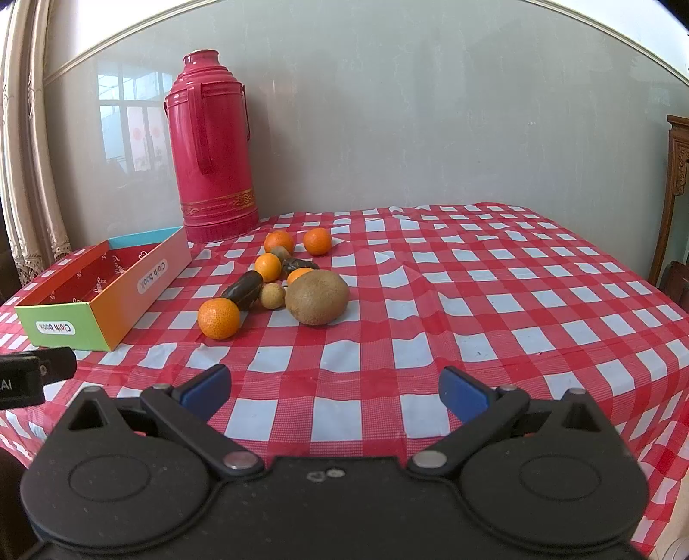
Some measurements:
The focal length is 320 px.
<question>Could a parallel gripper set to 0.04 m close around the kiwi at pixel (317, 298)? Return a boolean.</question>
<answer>false</answer>
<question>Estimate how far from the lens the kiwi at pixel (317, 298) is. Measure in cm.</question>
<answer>27 cm</answer>
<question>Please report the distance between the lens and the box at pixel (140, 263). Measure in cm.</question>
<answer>32 cm</answer>
